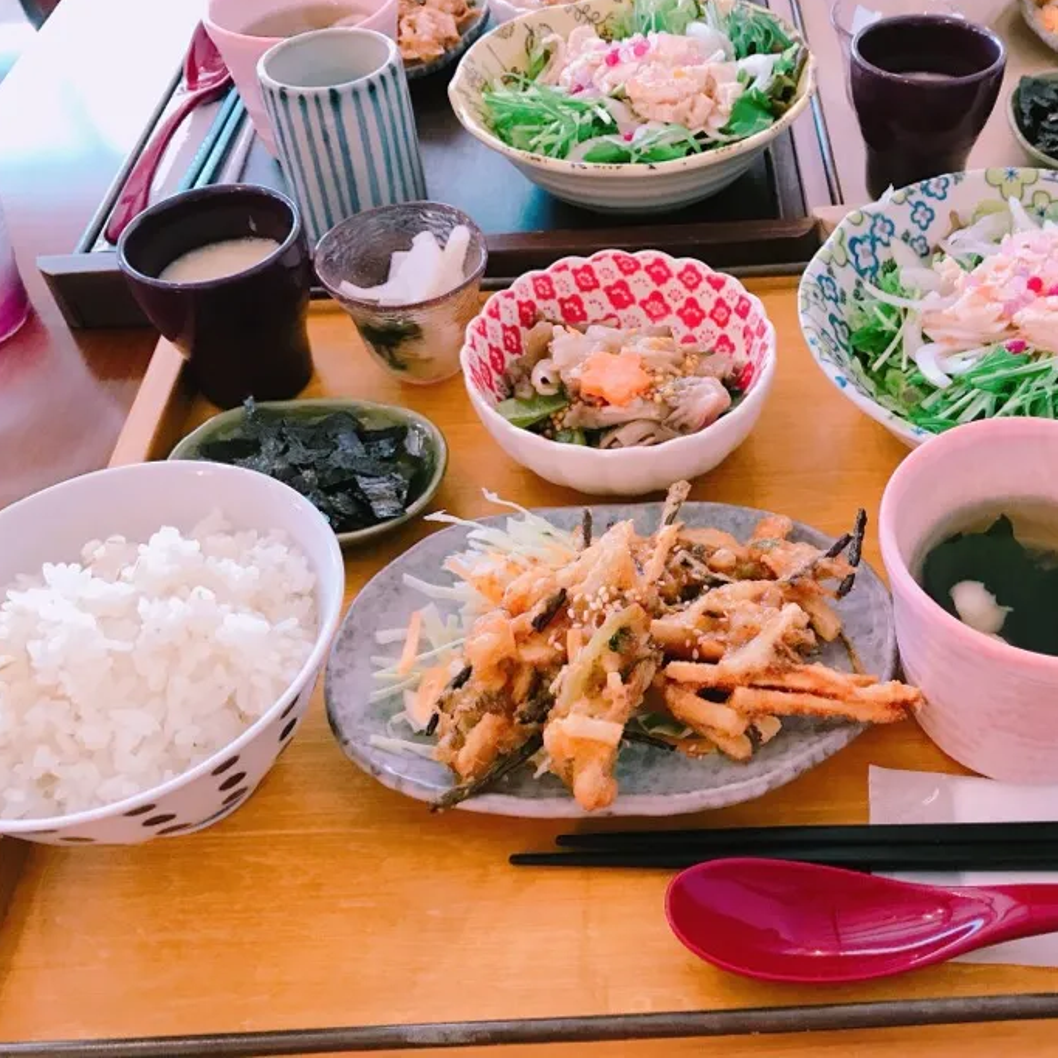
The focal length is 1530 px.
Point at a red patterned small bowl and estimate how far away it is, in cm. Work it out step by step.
Position in the image: (621, 305)
Opposite edges: (467, 374), (773, 346)
Apparent size = √((773 - 467)² + (374 - 346)²) = 307 px
True size ≈ 11.0 cm
Distance = focal length × true size / apparent size = 1530 × 11.0 / 307 = 54.8 cm
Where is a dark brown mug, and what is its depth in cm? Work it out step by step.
Position in the image: (231, 305)
Opposite edges: (178, 194), (281, 398)
Apparent size = √((281 - 178)² + (398 - 194)²) = 229 px
True size ≈ 8.2 cm
Distance = focal length × true size / apparent size = 1530 × 8.2 / 229 = 54.8 cm
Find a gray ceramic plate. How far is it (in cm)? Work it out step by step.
Position in the image: (637, 759)
Opposite edges: (326, 690), (888, 676)
Apparent size = √((888 - 326)² + (690 - 676)²) = 562 px
True size ≈ 16.0 cm
Distance = focal length × true size / apparent size = 1530 × 16.0 / 562 = 43.6 cm
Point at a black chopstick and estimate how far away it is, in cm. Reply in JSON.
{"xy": [995, 854], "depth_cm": 41.9}
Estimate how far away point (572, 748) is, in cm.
41.7
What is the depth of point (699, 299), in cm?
55.5
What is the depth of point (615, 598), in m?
0.444
